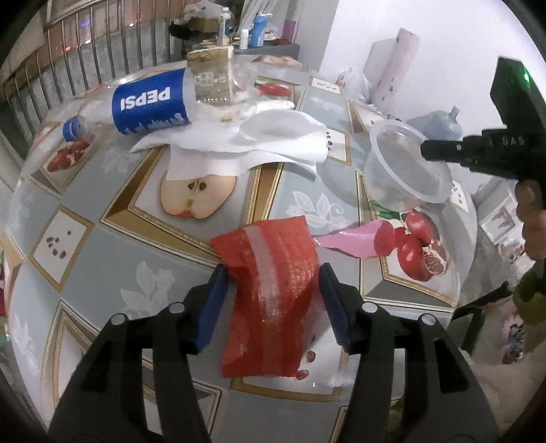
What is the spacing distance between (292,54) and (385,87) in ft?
2.39

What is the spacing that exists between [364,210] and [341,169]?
5.1cm

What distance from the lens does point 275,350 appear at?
0.10m

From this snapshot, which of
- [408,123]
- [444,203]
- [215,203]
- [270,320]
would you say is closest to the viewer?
[270,320]

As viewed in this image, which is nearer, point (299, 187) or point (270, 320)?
point (270, 320)

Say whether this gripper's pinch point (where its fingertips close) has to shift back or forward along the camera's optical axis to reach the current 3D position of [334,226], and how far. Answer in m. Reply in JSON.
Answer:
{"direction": "forward", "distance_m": 0.032}

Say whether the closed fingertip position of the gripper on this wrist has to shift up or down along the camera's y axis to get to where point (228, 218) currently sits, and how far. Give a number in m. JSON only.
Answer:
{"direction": "up", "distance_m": 0.033}

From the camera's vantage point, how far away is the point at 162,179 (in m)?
0.17

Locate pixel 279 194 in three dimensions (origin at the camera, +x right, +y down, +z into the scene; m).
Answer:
(0.005, -0.018, 0.173)

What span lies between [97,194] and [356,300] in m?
0.22

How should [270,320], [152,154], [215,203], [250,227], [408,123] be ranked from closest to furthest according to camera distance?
1. [270,320]
2. [250,227]
3. [215,203]
4. [152,154]
5. [408,123]

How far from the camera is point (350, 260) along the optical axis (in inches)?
5.78

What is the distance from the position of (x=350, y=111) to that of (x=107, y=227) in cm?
35.6

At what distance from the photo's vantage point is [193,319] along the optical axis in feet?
0.23

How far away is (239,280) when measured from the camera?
11.5 centimetres

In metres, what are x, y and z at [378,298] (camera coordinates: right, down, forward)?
(0.076, 0.060, 0.131)

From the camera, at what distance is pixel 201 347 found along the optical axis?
2.58 inches

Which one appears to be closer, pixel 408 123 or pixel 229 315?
pixel 229 315

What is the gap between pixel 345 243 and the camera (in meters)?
0.15

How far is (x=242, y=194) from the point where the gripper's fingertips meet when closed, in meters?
0.07

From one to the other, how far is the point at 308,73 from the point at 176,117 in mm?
343

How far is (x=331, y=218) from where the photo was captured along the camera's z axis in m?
0.17

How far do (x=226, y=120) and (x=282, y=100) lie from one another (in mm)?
90

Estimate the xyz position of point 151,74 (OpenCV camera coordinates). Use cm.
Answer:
(-26.1, -30.3, 31.0)

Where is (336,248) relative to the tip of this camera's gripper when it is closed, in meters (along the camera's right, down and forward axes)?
(0.046, -0.011, 0.018)

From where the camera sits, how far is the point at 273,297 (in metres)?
0.10

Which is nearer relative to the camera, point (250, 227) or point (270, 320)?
point (270, 320)
